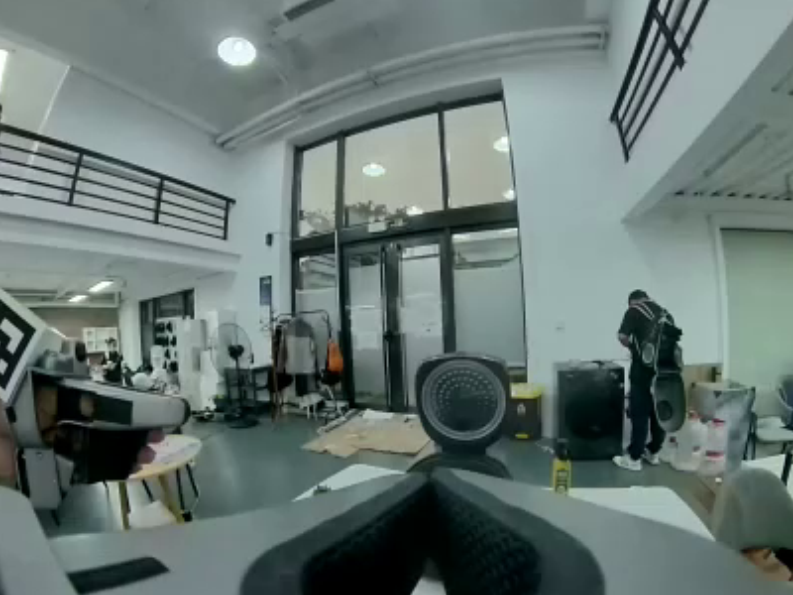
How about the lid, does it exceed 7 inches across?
yes
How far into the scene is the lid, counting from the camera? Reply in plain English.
From the lens, the lid is about 31.7 inches away.
